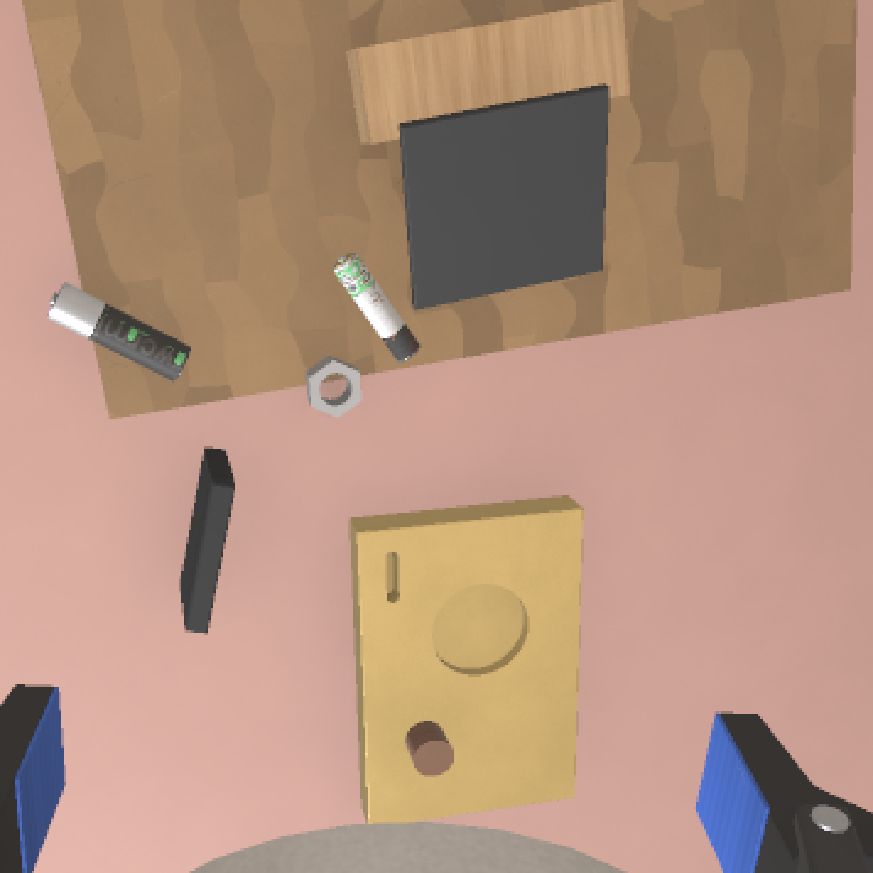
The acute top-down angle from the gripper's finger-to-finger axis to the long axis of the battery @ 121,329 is 27 deg.
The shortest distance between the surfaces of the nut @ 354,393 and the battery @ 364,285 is 0.014 meters.
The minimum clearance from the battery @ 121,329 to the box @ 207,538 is 0.030 meters.
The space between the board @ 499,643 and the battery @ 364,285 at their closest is 0.064 meters.
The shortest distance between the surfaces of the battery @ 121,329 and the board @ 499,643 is 0.091 meters.
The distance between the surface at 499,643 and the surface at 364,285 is 0.161 meters.
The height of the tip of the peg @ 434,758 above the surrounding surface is 0.015 meters.
